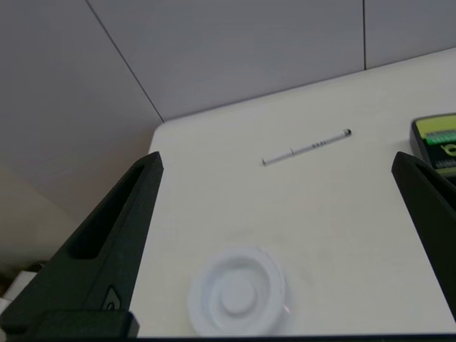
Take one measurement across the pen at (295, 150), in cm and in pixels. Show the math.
Actual size ≈ 14.1 cm
Edge pixels: (262, 162), (351, 131)
Apparent size = sqrt((351 - 262)^2 + (162 - 131)^2) = 94 px
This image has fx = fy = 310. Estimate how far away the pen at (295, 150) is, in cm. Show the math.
Depth = focal length * actual size / apparent size = 310 * 14.1 / 94 = 46.5 cm
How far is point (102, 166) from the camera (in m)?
0.685
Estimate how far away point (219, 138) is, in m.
0.530
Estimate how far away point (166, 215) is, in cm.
44.9
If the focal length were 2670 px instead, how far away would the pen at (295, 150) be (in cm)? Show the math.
Depth = focal length * actual size / apparent size = 2670 * 14.1 / 94 = 400.5 cm
